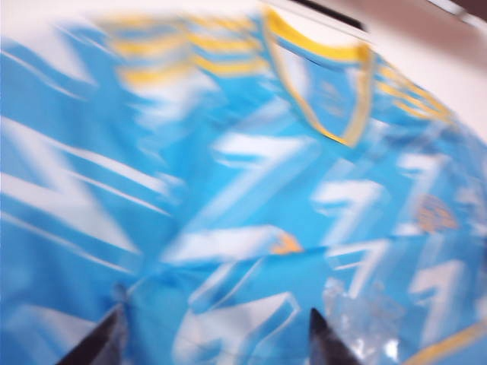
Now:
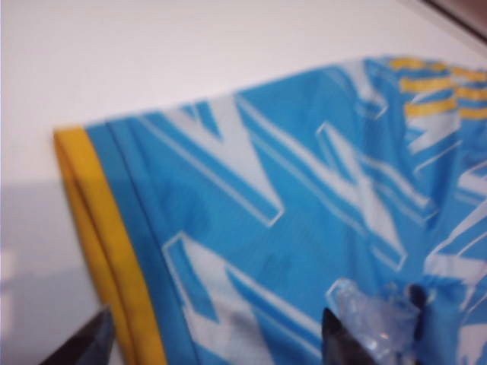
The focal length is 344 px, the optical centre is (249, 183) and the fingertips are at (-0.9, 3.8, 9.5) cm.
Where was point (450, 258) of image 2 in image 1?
[209, 235]
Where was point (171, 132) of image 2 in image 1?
out of view
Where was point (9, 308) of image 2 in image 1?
out of view
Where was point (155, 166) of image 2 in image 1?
out of view
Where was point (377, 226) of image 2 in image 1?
[92, 229]
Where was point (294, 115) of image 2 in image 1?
out of view
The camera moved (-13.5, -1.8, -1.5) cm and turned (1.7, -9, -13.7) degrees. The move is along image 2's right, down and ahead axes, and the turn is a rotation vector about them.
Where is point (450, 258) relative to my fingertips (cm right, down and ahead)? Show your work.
Match in image 1: (209, 235)
Lens distortion: small
With the camera's turn undone = (209, 235) rotated by (-1.7, 9, 13.7) degrees = (250, 240)
Disparity in x = 250 - 450 = -200 px
Pixels from centre = 250 - 249 = 1 px
Depth = (focal length * move right - pixels from centre * move ahead) / disparity = (344 * (-13.5) - 1 * (-1.5)) / (-200) = (-4644 - (-1.5)) / (-200) = -4642.5 / (-200) = 23.2 cm
Right of the camera ≈ 13.4 cm
Down from the camera ≈ 5.0 cm
From the fingertips = (right, down, depth) - fingertips = (13.4, 5.0, 23.2) - (-0.9, 3.8, 9.5) = (14.3, 1.2, 13.7) cm
Would the fingertips close on that exact spot? no
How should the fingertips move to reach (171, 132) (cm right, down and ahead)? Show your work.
Match in image 1: out of view, so can't triangulate
Estimated depth ≈ 16.8 cm
Right of the camera = (x - centre x) * depth / focal length = (171 - 249) * 16.8 / 344 = -3.8 cm
Down from the camera = (y - centre y) * depth / focal length = (132 - 183) * 16.8 / 344 = -2.5 cm
From the fingertips = (right, down, depth) - fingertips = (-3.8, -2.5, 16.8) - (-0.9, 3.8, 9.5) = (-2.9, -6.3, 7.3) cm
Would the fingertips close on that exact spot? no
